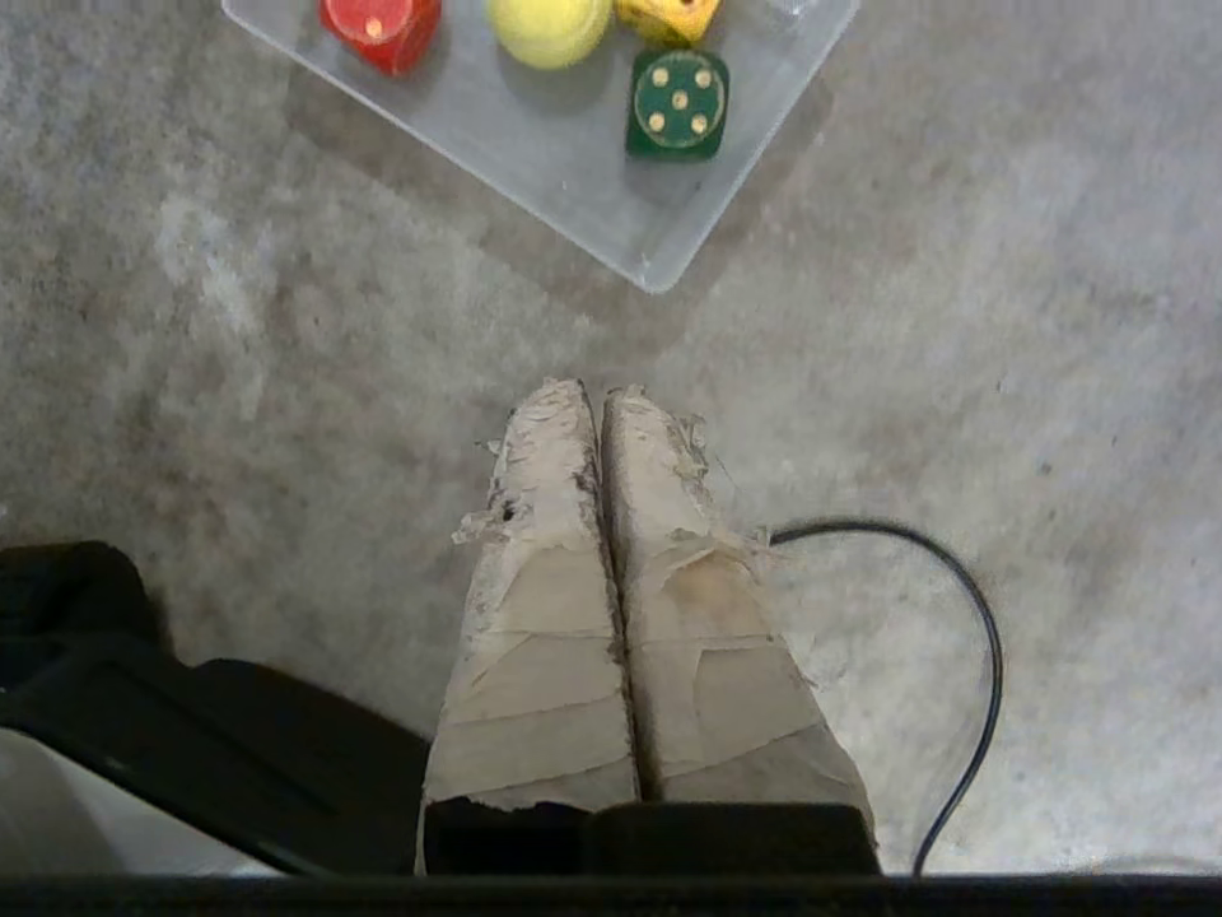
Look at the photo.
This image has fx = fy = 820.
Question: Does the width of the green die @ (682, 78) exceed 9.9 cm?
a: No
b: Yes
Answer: a

